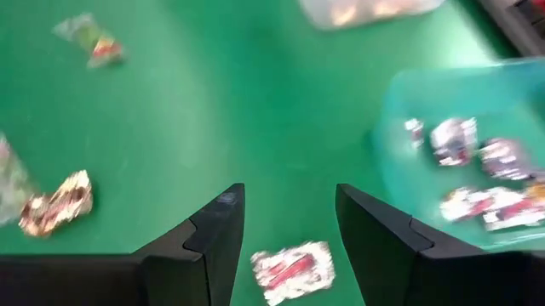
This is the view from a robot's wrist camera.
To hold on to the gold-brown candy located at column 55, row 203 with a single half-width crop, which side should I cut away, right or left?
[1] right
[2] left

[1]

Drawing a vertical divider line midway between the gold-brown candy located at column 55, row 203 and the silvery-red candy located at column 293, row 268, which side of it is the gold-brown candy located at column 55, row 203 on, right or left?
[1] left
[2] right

[1]

